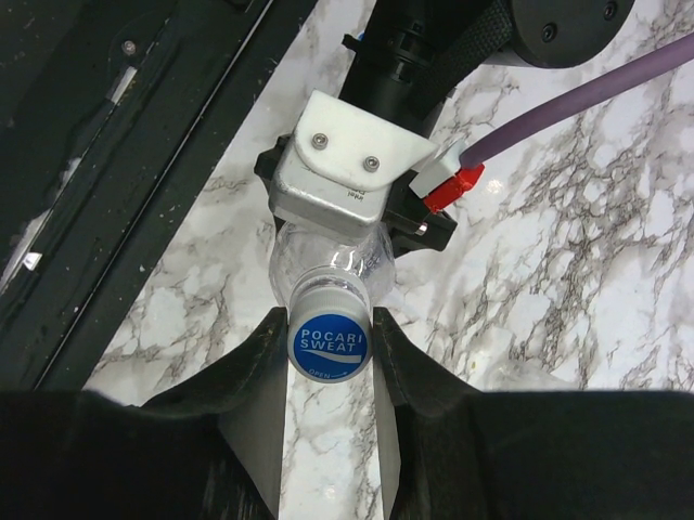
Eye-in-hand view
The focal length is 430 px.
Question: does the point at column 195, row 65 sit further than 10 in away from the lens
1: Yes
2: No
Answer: 1

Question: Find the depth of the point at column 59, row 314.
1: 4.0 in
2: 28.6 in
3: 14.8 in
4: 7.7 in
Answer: 3

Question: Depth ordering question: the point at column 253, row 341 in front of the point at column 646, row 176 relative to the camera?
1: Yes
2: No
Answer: 1

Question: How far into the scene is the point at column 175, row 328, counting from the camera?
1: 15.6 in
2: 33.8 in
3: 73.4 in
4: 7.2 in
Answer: 1

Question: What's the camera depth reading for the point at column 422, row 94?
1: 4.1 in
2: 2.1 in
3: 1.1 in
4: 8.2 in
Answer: 4

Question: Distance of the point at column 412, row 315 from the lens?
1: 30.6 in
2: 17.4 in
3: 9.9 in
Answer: 2

